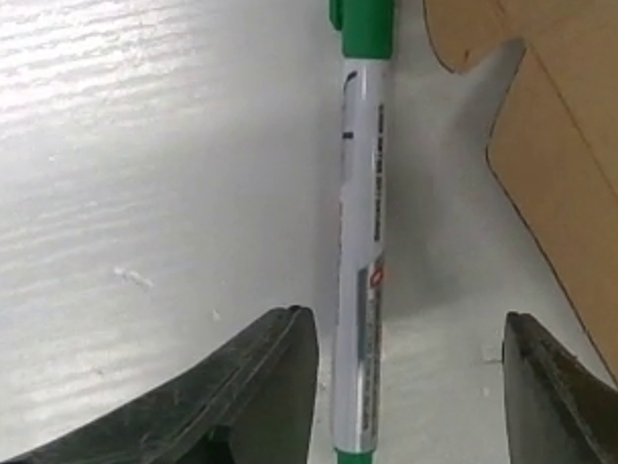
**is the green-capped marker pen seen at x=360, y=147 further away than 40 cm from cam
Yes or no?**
No.

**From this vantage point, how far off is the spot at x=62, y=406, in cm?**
19.6 cm.

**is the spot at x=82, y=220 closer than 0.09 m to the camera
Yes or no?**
No.

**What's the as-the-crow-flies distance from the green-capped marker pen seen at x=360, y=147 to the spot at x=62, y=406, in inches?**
3.7 in.

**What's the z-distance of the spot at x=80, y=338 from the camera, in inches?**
7.6 in.

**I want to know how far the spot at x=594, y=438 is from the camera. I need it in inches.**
3.2 in.

